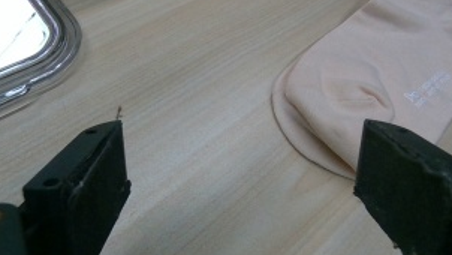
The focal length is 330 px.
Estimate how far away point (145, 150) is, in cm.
14.3
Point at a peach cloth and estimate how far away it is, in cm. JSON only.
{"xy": [394, 69], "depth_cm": 20.1}
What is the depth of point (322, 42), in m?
0.20
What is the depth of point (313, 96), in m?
0.18
